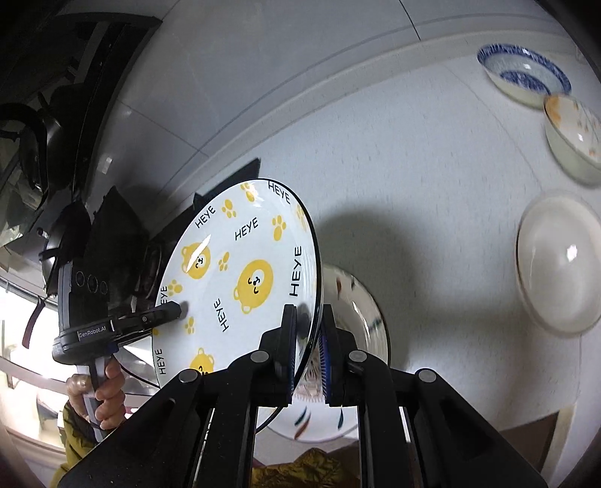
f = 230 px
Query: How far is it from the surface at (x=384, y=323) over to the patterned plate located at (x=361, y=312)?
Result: That's roughly 2.7 cm.
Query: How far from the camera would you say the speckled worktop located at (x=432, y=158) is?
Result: Its depth is about 22.6 cm.
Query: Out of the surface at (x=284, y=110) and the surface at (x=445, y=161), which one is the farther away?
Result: the surface at (x=284, y=110)
